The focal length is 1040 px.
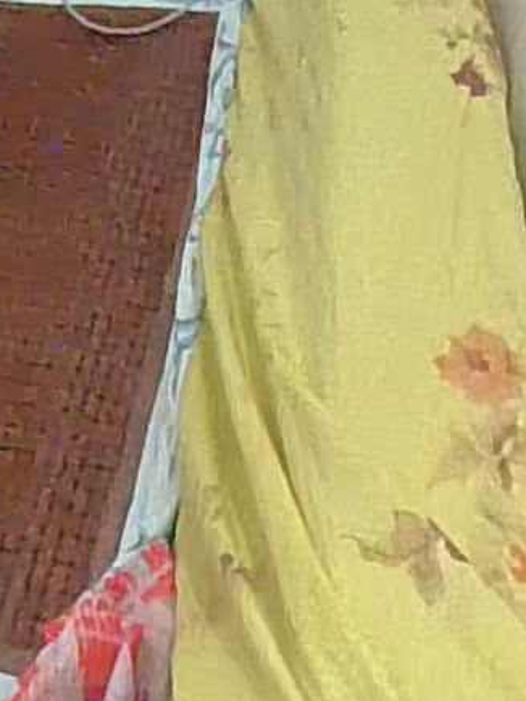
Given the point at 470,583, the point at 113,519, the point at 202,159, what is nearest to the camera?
the point at 470,583

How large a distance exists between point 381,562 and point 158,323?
0.606 meters

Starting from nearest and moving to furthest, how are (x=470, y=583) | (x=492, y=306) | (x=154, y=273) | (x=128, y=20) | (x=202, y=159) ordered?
(x=470, y=583) < (x=492, y=306) < (x=154, y=273) < (x=202, y=159) < (x=128, y=20)

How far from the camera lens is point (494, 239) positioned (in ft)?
2.690

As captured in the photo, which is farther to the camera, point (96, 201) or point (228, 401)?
point (96, 201)

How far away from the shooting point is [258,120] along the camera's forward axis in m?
1.168

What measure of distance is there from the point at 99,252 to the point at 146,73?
1.224 ft

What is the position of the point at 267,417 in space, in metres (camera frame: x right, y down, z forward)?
(0.002, 0.048, 0.761)

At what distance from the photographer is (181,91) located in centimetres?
145.7

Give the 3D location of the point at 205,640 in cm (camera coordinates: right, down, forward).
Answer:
(-4.0, 19.7, 72.2)

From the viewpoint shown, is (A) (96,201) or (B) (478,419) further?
(A) (96,201)

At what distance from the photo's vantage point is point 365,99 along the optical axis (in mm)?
922

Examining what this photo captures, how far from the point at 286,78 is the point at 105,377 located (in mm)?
380

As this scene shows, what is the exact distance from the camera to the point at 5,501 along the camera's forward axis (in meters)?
0.979

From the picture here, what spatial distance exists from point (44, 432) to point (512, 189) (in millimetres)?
503

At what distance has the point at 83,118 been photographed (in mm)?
1418

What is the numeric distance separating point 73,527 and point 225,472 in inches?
10.18

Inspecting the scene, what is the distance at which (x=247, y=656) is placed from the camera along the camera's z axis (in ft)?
2.120

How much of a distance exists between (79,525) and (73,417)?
0.130 metres

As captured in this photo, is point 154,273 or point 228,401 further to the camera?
point 154,273

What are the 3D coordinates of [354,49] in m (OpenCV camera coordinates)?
(0.086, -0.286, 0.989)

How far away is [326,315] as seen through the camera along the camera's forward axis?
0.780 metres

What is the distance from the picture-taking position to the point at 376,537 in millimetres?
634
